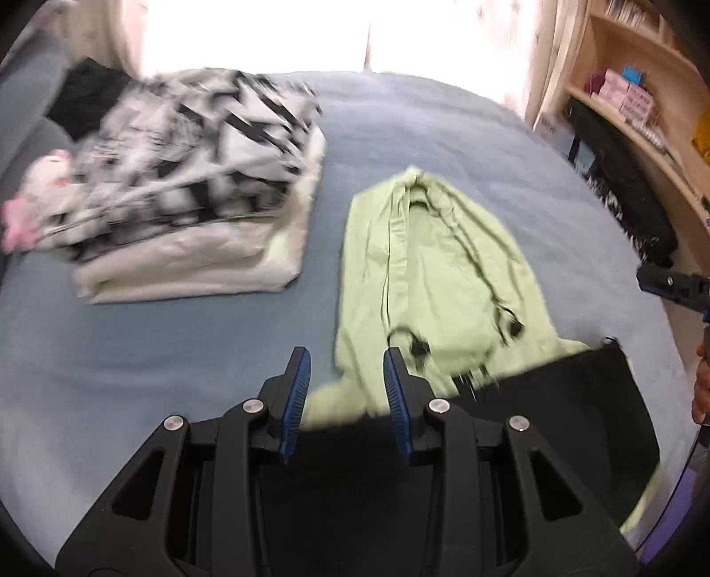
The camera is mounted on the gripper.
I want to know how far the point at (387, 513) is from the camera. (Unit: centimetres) 15.0 cm
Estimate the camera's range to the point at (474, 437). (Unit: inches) 2.4 in
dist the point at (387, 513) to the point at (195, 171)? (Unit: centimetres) 30.4 cm
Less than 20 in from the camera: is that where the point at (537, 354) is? Yes
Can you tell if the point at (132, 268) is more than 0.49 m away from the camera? No
